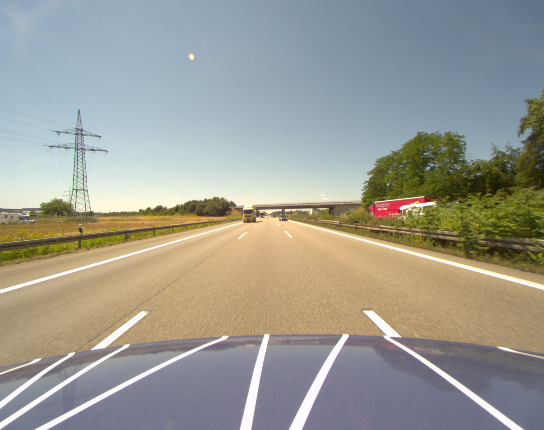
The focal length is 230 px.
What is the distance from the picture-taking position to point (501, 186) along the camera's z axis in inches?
1735

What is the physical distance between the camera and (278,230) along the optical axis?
2403 centimetres

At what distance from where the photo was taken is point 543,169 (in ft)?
121

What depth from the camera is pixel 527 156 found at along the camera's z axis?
37.6m

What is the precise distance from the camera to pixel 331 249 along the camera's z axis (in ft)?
35.4

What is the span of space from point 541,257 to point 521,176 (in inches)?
1896

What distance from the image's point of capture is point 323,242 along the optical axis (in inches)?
520

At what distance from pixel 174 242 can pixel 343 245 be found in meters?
10.8

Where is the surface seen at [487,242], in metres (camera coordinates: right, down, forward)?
(6.26, 0.80, 6.91)

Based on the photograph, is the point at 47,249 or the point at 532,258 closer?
the point at 532,258

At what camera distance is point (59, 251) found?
43.8ft

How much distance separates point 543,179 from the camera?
120 ft

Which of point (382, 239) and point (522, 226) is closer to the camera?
point (522, 226)

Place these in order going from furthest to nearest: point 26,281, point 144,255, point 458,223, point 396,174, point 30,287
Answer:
point 396,174 → point 144,255 → point 458,223 → point 26,281 → point 30,287

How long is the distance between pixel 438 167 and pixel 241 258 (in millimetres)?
58256

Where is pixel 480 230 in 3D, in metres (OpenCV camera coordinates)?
(6.34, 0.47, 7.24)

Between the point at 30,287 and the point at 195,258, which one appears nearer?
the point at 30,287

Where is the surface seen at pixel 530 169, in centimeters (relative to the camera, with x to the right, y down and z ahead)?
(3980, -704, 3697)

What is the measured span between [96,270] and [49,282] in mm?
1170

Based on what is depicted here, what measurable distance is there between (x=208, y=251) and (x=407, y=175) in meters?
57.1

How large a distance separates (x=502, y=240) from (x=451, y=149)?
46.4m

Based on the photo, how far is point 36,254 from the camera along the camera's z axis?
11.3 metres

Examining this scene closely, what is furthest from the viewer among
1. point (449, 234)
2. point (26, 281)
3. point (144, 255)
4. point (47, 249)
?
point (47, 249)
